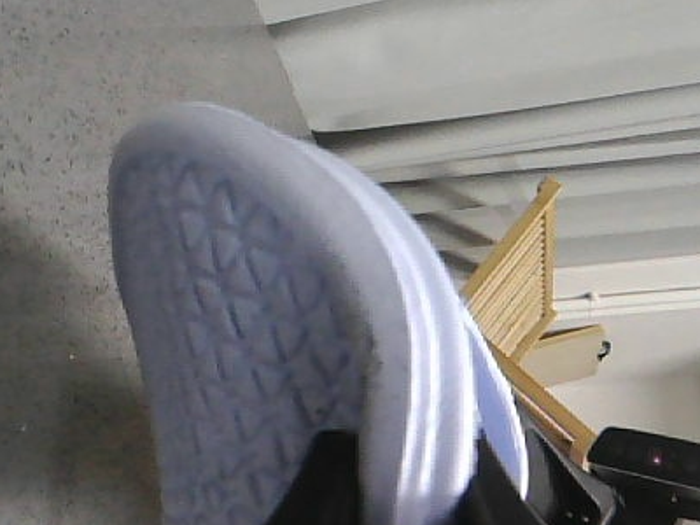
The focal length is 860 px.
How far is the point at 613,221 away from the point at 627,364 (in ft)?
2.17

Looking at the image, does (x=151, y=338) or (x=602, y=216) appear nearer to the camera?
(x=151, y=338)

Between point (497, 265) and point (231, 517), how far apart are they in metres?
0.83

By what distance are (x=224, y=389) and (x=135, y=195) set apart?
0.131 ft

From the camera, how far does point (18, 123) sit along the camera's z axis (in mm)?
376

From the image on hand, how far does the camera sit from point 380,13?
814 millimetres

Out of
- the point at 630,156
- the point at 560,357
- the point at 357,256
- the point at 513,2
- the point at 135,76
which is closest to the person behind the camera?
the point at 357,256

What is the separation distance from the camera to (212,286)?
0.483ft

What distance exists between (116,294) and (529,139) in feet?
2.16

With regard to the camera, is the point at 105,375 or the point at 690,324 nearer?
the point at 105,375

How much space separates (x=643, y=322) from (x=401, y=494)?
5.020ft

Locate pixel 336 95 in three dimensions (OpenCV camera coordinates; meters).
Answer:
(-0.014, -0.176, 0.910)

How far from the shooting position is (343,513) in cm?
9.2

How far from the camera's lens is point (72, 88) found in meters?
0.43

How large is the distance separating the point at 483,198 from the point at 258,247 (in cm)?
103.2

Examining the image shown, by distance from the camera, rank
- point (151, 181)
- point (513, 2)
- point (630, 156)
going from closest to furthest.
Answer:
point (151, 181)
point (513, 2)
point (630, 156)

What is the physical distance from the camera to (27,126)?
38.4cm

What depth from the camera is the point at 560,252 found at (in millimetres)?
1270

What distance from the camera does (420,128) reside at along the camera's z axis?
100.3 centimetres

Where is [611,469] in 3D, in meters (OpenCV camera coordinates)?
(0.130, 0.103, 0.423)

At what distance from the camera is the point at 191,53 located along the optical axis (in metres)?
0.60

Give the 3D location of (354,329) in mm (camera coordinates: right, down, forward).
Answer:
(1, 9, 114)

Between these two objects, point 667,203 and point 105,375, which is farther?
point 667,203
